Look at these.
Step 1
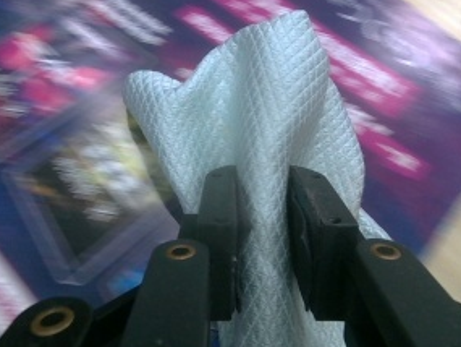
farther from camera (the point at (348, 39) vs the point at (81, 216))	The point at (348, 39)
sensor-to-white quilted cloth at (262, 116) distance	3.5 in
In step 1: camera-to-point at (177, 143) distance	3.8 in
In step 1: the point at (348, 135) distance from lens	4.3 in
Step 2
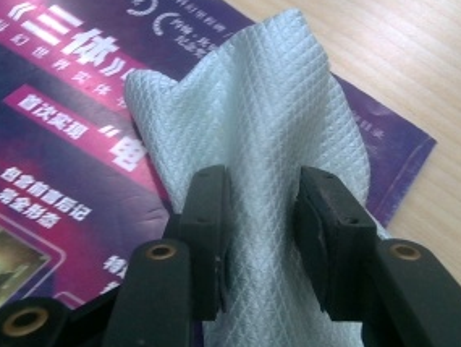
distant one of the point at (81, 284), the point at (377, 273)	The point at (81, 284)
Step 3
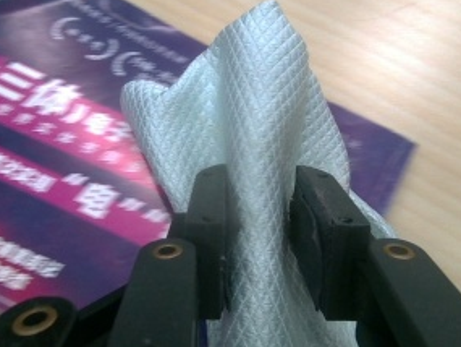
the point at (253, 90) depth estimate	3.7 in
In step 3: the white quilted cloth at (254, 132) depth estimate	3.6 in
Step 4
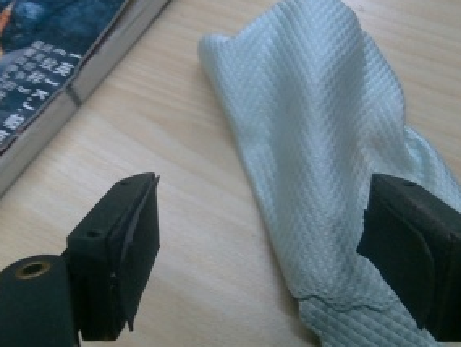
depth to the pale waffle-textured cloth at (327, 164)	5.2 in
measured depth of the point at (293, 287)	4.9 in
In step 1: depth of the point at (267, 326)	3.2 in
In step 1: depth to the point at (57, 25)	5.3 in
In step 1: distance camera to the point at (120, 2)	5.6 in
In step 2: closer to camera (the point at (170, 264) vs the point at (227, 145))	The point at (170, 264)
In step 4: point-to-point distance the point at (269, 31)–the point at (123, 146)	3.2 in
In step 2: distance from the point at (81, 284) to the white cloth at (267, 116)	2.8 in
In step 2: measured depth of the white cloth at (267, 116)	3.5 in
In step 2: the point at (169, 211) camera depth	4.4 in
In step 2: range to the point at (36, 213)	4.3 in
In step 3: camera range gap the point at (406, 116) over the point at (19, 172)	1.1 in
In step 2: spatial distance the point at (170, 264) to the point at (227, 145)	1.7 in
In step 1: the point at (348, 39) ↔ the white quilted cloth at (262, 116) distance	3.6 in
